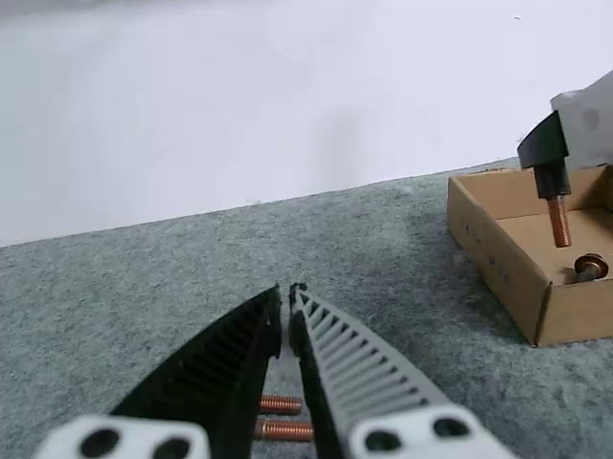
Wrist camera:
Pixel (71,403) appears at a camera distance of 27.0 centimetres.
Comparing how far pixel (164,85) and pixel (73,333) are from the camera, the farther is pixel (164,85).
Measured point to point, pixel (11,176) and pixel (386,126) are 39.5 centimetres apart.
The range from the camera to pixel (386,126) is 47.8 centimetres.
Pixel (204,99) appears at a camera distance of 43.5 centimetres.
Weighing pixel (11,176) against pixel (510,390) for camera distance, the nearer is pixel (510,390).
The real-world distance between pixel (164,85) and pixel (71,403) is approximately 29.2 centimetres.
